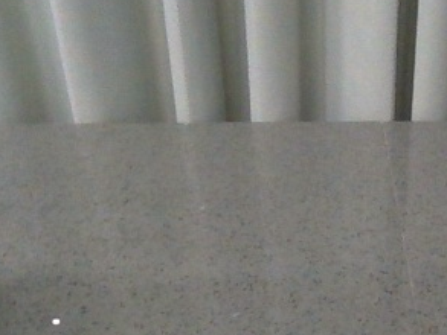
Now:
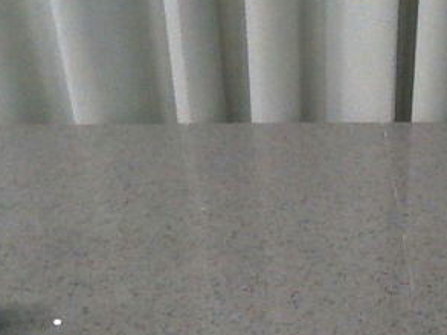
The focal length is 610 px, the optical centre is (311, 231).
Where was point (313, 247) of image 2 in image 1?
[312, 246]
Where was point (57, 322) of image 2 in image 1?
[55, 321]
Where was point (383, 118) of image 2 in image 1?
[383, 116]
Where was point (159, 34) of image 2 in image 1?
[158, 33]
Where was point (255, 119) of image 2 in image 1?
[254, 118]
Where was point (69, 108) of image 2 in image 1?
[68, 107]
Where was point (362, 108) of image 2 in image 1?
[362, 107]
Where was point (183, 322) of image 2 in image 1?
[182, 321]
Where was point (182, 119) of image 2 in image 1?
[181, 118]
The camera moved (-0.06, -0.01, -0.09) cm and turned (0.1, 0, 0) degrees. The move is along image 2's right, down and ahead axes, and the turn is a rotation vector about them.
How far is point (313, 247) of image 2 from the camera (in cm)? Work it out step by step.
In image 1: (312, 246)
Lens distortion: small
Without the rotation = (312, 246) rotated by (-0.1, 0, 0) degrees = (312, 247)
Shift in x = 312 − 313 = -1 px, too small to triangulate
Depth by eye ≈ 43.7 cm
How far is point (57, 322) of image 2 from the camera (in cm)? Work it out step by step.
In image 1: (55, 321)
Lens distortion: small
Without the rotation = (55, 321) rotated by (-0.1, 0, 0) degrees = (55, 322)
Shift in x = 55 − 57 = -2 px, too small to triangulate
Depth by eye ≈ 36.6 cm
